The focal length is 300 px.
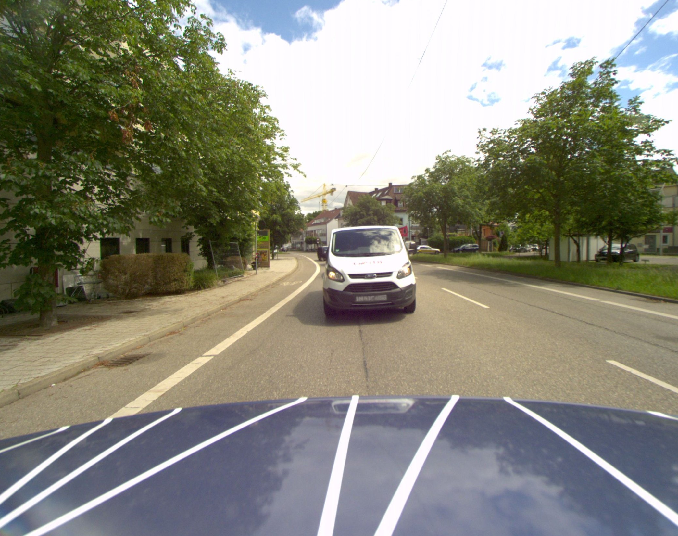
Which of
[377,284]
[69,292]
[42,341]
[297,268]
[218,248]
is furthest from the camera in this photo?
[297,268]

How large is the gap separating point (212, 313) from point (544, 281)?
12.2 metres

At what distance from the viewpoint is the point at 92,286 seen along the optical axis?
31.0 feet

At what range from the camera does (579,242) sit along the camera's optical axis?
18.6 metres

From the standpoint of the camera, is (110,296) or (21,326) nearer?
(21,326)

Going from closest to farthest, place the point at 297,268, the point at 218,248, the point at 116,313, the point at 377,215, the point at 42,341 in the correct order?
the point at 42,341 < the point at 116,313 < the point at 218,248 < the point at 297,268 < the point at 377,215

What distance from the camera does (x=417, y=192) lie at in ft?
74.4

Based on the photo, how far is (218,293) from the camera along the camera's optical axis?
11.8 metres

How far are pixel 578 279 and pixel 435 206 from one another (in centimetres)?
1424

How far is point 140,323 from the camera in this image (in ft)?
24.7

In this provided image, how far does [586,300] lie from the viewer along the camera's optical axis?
7.93 metres

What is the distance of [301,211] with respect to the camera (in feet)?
127

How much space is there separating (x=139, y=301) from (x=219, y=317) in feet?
12.0

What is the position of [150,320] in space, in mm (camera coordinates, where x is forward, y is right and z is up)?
(7807, -4677, -1270)

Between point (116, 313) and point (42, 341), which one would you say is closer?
point (42, 341)

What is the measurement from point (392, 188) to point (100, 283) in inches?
1977

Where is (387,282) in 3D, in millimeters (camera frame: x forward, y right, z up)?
(5619, 945, -272)

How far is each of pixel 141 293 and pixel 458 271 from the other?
14566mm

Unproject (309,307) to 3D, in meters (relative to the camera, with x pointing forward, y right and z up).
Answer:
(8.35, -0.79, -1.07)

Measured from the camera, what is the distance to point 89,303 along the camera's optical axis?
10.1 m

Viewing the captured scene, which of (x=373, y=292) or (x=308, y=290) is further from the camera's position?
(x=308, y=290)

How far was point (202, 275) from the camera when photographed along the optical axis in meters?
13.5

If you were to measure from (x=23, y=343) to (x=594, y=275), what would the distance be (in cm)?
1704
